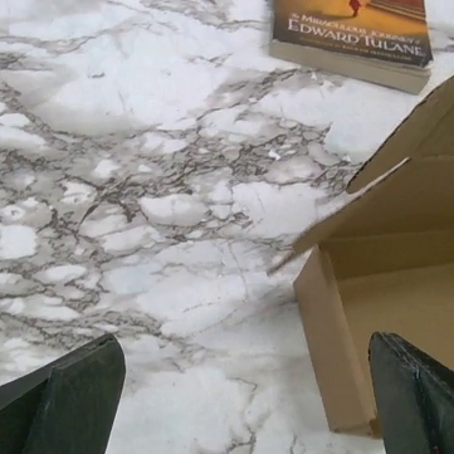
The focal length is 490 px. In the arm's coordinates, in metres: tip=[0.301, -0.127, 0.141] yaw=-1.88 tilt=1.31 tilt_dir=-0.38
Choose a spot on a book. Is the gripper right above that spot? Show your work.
Book: pixel (354, 25)
Where the gripper would land: (193, 415)
Gap right in the image ≈ 0.104 m
Gap up in the image ≈ 0.299 m
Image right, in the arm's axes = (cos(yaw), sin(yaw)) = (cos(-1.88), sin(-1.88)) = (-0.304, -0.953)
Image up, in the arm's axes = (-sin(yaw), cos(yaw)) = (0.953, -0.304)
Move = gap right × image right + gap up × image up = 0.104 × (-0.304, -0.953) + 0.299 × (0.953, -0.304) = (0.253, -0.190) m
Goal = tip + move = (0.301, -0.127) + (0.253, -0.190) = (0.554, -0.317) m
Distance to move = √(0.253² + (-0.190)²) = 0.316 m
Lined up (within 0.02 m)? 0.316 ≥ 0.02, so no
